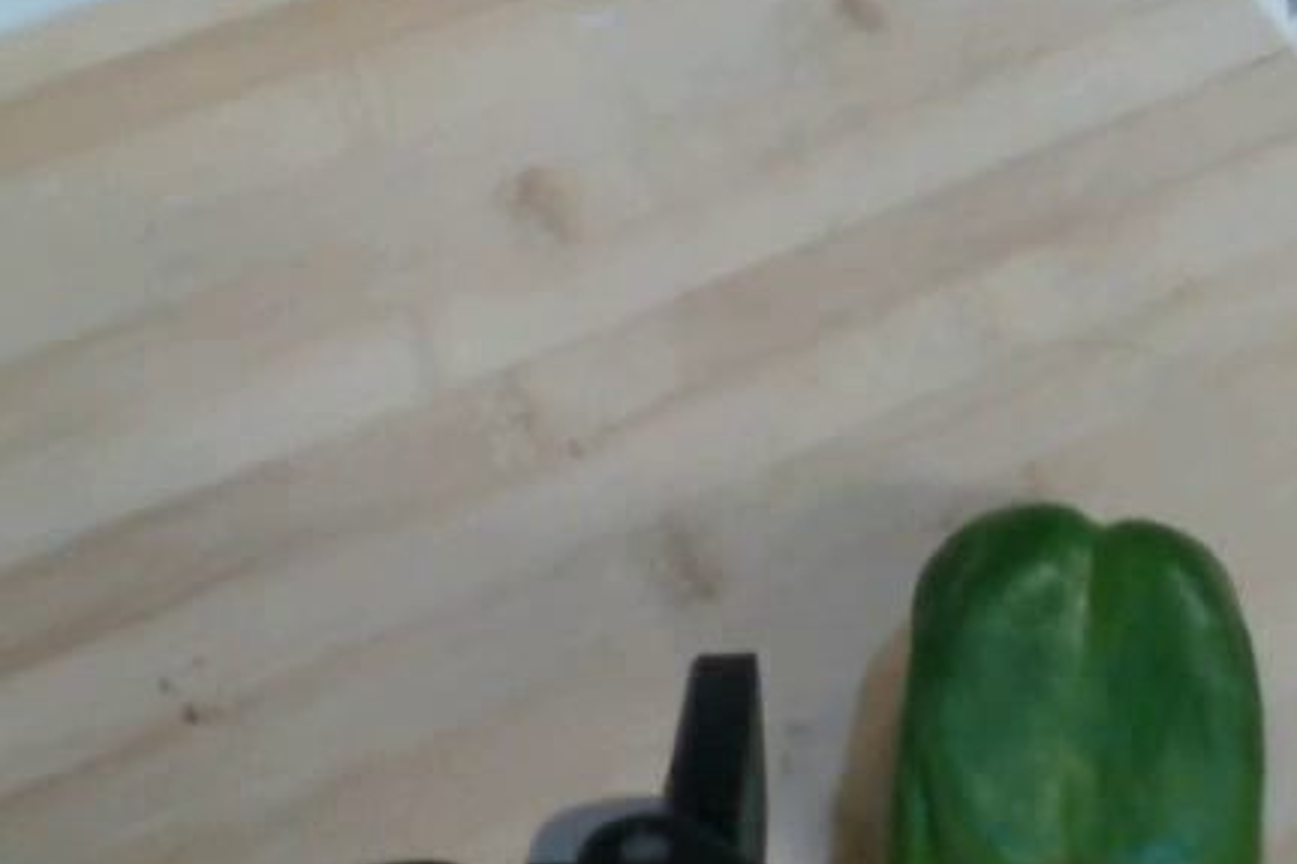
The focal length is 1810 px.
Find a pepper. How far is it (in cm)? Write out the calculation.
Pixel: (1087, 745)
Opposite edges: (896, 736), (1265, 773)
Apparent size = sqrt((1265 - 896)**2 + (773 - 736)**2) = 371 px
Physical size ~ 6.3 cm
Distance from the camera = focal length * physical size / apparent size = 1810 * 6.3 / 371 = 30.7 cm
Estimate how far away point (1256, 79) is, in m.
0.454
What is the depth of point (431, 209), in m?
0.428
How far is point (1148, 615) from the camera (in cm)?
32.3
